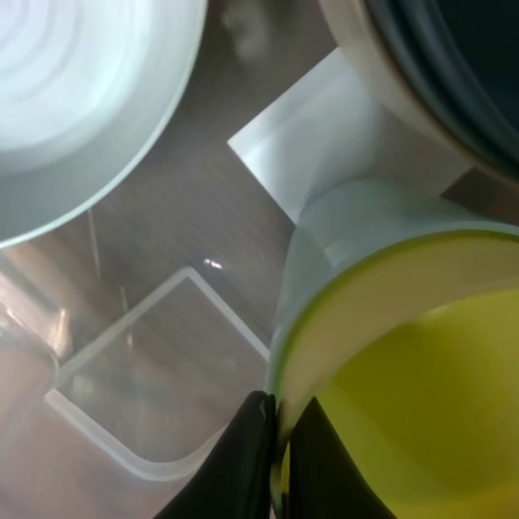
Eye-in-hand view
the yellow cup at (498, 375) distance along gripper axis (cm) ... 4.2
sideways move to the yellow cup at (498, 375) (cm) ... 6.7 right
